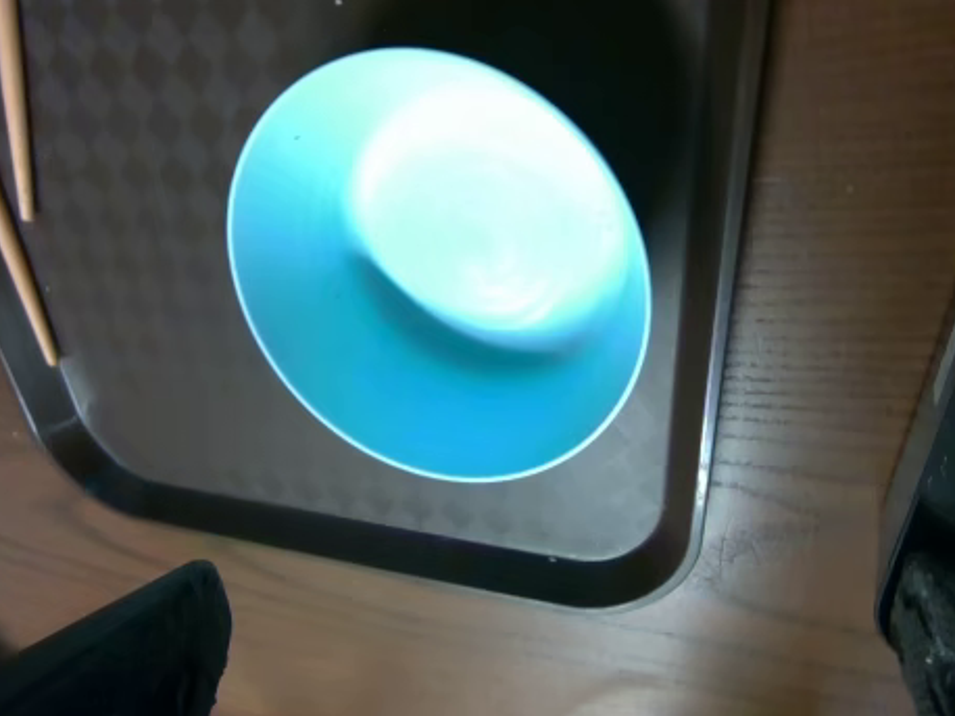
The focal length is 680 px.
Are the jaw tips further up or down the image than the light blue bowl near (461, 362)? down
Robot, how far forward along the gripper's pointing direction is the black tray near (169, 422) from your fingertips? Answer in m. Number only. 0.189
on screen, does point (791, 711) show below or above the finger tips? below
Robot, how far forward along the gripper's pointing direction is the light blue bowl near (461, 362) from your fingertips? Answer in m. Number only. 0.141
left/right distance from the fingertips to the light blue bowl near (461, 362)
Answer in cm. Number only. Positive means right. -3.0
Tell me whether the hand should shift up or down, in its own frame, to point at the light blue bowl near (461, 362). down
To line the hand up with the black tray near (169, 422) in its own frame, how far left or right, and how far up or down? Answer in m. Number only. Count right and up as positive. -0.168, -0.074
